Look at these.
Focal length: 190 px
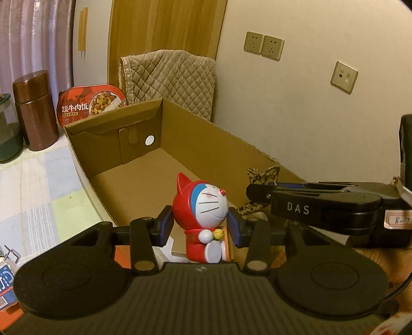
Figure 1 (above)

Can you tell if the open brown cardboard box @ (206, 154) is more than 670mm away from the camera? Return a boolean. false
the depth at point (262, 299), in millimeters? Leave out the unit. 44
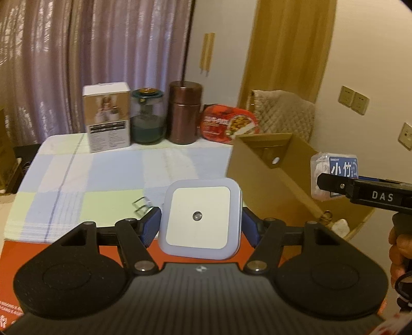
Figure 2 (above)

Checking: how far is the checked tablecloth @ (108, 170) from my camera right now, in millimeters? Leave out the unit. 471
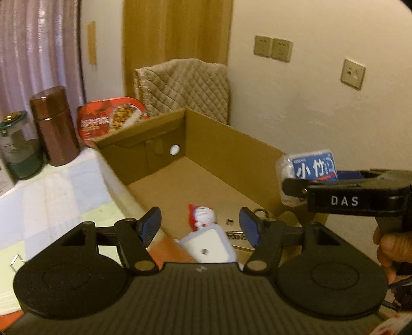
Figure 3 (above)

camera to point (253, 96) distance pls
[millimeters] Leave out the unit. 797
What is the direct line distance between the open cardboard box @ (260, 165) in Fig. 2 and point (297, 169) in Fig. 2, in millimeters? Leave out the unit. 233
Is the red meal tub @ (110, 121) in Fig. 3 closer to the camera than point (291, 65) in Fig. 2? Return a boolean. true
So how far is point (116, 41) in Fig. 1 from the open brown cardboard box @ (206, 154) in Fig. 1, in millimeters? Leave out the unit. 461
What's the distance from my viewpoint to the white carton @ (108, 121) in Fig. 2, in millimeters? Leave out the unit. 490
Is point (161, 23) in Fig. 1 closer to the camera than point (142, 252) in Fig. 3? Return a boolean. false
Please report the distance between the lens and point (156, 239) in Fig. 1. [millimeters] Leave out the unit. 100
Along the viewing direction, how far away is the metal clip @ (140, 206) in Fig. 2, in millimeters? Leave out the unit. 396
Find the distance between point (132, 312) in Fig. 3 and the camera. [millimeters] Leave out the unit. 38
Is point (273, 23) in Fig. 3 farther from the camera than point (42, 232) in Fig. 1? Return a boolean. true
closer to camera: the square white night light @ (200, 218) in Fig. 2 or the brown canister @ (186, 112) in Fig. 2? square white night light
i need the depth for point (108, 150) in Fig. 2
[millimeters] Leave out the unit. 538
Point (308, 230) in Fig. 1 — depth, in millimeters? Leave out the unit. 82
